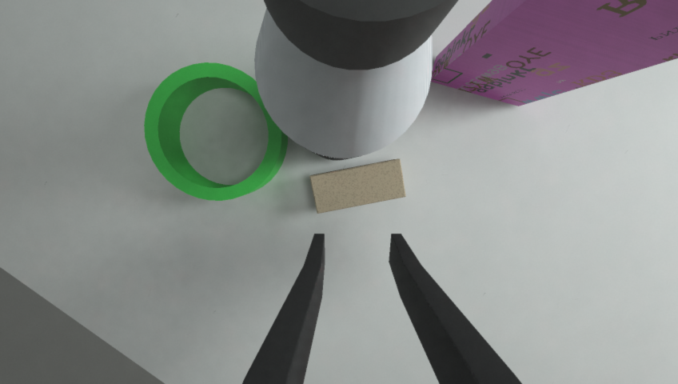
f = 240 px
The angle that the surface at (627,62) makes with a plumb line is 0 deg.
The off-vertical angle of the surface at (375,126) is 23 deg.
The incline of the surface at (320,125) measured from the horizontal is 67 deg.
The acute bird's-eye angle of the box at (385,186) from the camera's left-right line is 11 deg.
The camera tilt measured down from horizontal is 83 deg.
